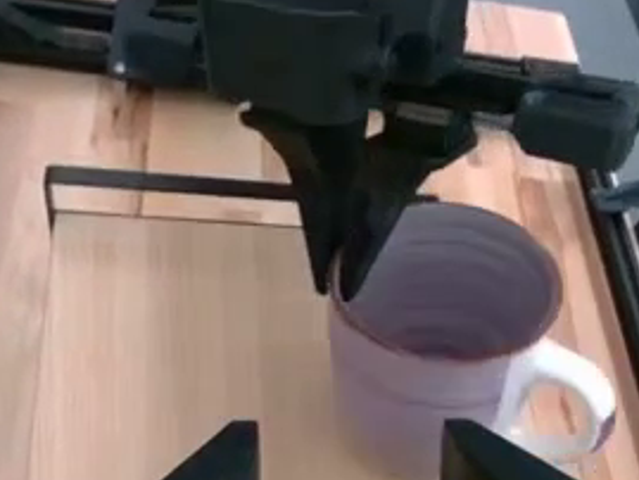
Give me the range from the camera to the spot at pixel (169, 93). Answer in centimeters.
=> 67.2
What is the depth value of the spot at pixel (383, 329)? Answer in centimeters.
=> 32.9
The spot at pixel (77, 409) is how far from the camera? Answer in centimeters.
=> 33.8
What distance is the spot at pixel (317, 317) from the camera at? Answer in centimeters.
=> 39.6
Give me the direct distance from the spot at pixel (319, 355) to the spot at pixel (317, 317). Answer in centimeters.
=> 2.2
depth from camera for the spot at pixel (321, 96)
Answer in centimeters.
=> 23.4
Camera-to-spot at pixel (319, 355) range? Answer in centimeters.
=> 38.4
